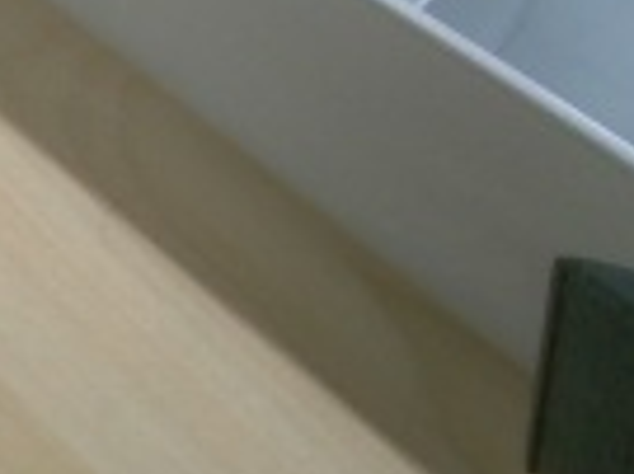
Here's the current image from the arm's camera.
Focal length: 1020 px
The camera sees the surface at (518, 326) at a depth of 0.194 meters.
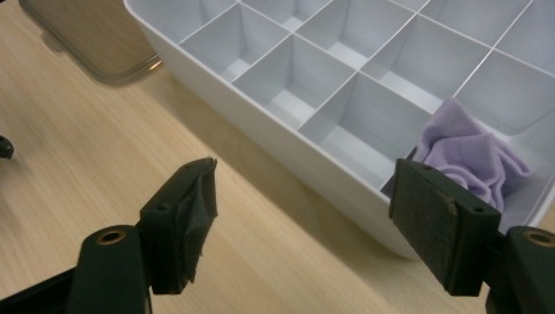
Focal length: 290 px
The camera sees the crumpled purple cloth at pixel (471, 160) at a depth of 0.164 meters.
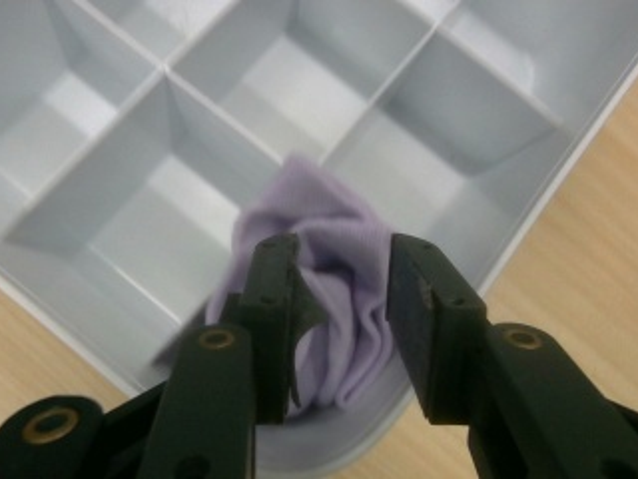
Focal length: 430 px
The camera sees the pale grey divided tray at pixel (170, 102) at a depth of 0.161 meters.
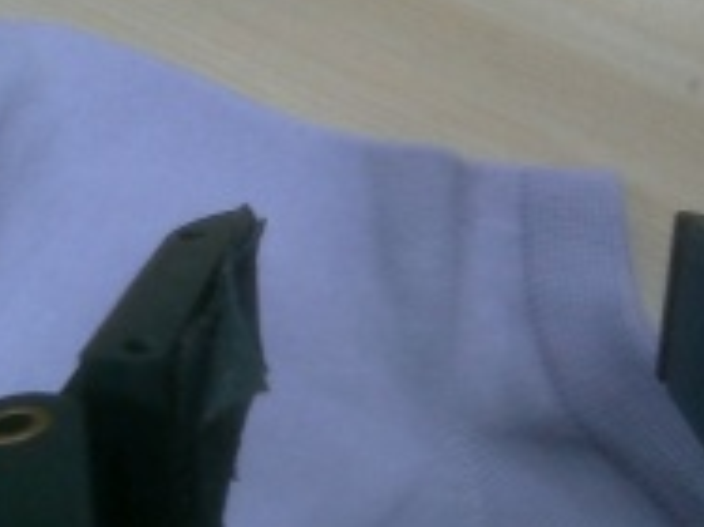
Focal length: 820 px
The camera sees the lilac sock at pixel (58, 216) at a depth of 0.161 meters.
